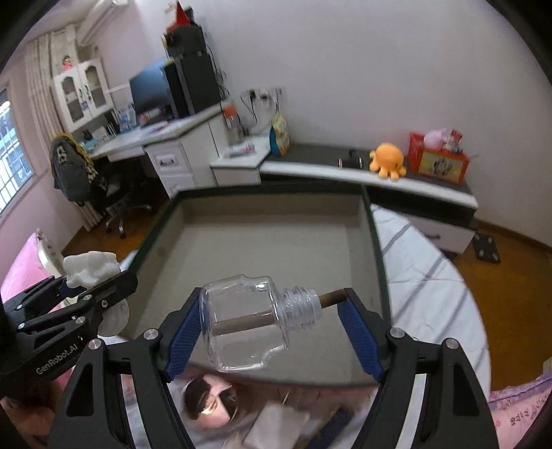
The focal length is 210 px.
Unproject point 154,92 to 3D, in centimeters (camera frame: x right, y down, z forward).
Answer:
(-85.3, -104.8, 109.8)

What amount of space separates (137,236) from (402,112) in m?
2.06

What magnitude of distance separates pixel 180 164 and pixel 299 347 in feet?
3.58

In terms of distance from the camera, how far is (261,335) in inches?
3.78

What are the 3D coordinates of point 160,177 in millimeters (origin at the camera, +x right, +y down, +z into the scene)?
(-677, -359, 1133)

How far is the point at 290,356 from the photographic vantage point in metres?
0.18

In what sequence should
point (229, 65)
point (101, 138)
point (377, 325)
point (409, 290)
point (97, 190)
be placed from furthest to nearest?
point (101, 138) > point (97, 190) > point (229, 65) > point (409, 290) > point (377, 325)

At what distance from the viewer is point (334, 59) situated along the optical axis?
2.625 feet

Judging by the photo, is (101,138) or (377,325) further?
(101,138)

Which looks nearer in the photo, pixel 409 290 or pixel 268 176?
pixel 409 290

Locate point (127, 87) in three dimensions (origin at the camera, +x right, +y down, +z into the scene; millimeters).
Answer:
(-1382, -1421, 1284)

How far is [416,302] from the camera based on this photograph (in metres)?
0.19

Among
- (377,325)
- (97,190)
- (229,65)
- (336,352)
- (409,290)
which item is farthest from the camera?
(97,190)

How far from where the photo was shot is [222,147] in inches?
48.04

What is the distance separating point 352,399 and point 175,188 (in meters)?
1.29

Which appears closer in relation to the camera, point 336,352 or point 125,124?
point 336,352

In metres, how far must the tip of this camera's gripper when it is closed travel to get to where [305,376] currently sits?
0.10

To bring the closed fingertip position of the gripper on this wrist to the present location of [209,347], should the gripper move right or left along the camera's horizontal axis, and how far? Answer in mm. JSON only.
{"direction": "left", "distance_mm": 33}

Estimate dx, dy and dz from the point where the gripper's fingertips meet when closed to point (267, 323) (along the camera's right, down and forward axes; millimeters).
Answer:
(-3, 5, -33)

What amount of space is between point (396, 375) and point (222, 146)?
4.454 feet

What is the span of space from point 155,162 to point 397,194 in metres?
1.30

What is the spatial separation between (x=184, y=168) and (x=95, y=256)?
3.415 feet

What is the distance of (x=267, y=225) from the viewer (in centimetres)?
30.4

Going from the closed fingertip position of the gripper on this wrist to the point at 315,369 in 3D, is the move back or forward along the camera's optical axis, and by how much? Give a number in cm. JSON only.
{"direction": "forward", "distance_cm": 3.5}

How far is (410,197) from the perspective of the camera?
0.84m

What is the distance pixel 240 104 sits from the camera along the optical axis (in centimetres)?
117.9

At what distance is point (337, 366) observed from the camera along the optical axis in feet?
0.53
